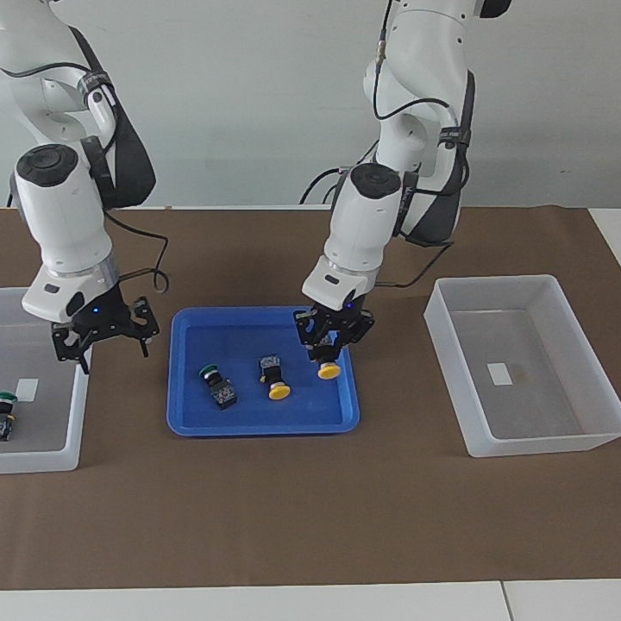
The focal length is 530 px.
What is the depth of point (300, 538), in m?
0.82
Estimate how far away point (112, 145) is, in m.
0.68
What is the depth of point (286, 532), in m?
0.83
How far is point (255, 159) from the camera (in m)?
1.93
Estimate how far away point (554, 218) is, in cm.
124.5
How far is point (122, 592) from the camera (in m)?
0.77
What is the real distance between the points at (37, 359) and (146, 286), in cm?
25.7
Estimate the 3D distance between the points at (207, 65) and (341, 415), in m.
1.19
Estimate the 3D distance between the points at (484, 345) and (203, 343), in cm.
54.7
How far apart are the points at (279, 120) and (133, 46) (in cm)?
51.8
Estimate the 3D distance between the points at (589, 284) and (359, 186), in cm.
74.9
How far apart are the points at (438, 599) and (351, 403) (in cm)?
31.9
